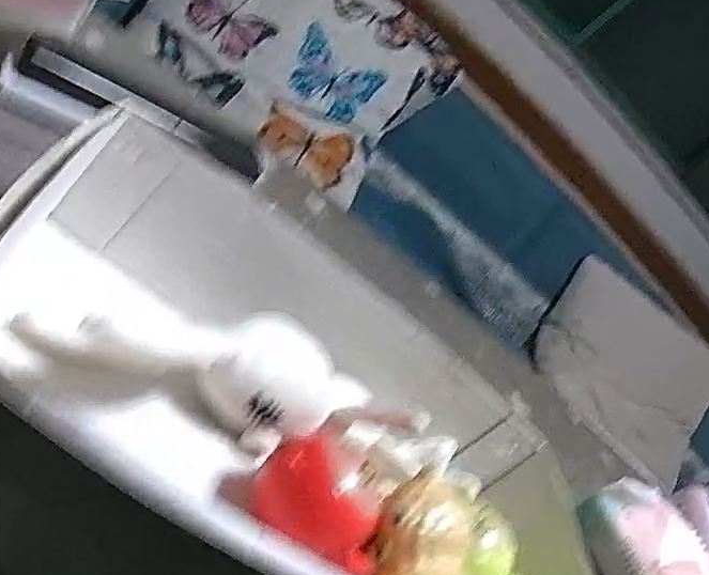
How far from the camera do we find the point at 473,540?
329 mm

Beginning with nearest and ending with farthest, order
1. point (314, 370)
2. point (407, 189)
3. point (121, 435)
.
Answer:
1. point (121, 435)
2. point (314, 370)
3. point (407, 189)

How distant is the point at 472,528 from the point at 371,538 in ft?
0.189

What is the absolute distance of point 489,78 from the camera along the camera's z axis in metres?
2.327

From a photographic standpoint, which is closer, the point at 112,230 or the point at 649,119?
the point at 112,230

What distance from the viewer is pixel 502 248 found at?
212.1 centimetres

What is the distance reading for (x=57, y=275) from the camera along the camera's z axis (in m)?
0.325

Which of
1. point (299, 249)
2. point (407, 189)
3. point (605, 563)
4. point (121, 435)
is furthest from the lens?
point (407, 189)

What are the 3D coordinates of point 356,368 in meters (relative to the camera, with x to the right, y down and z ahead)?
(0.001, 0.039, 0.389)

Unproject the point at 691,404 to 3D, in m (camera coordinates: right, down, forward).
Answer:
(0.977, 0.310, 2.153)

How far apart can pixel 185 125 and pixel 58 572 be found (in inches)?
12.56

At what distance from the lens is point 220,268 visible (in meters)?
0.362

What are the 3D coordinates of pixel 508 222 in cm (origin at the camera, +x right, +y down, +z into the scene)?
(40.5, -18.0, 210.2)

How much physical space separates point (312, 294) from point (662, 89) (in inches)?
107.74

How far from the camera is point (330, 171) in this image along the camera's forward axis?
1656 mm

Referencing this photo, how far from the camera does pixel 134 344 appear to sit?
26.0cm

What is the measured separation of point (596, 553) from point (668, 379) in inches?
68.47

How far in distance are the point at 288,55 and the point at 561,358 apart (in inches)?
42.35

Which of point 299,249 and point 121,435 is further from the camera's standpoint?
point 299,249

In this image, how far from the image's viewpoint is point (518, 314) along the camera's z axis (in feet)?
7.007

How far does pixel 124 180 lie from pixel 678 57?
2.787 m

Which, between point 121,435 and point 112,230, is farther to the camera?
point 112,230

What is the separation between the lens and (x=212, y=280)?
364mm
